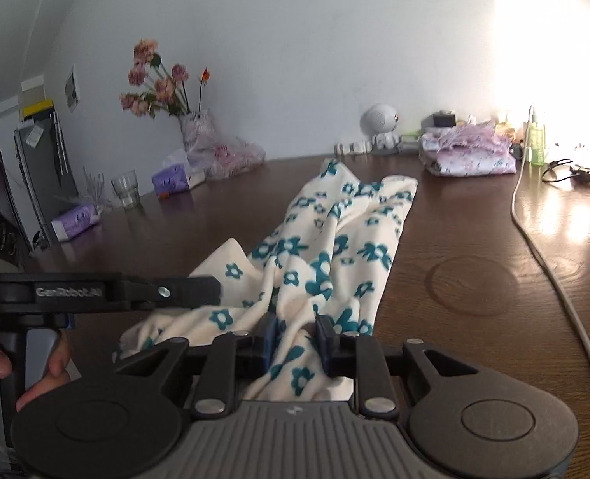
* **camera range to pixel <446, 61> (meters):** 0.543
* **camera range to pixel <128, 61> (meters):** 1.181
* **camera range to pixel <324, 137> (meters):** 0.828
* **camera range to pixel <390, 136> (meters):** 0.673
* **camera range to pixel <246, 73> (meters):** 0.844
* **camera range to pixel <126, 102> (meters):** 0.943
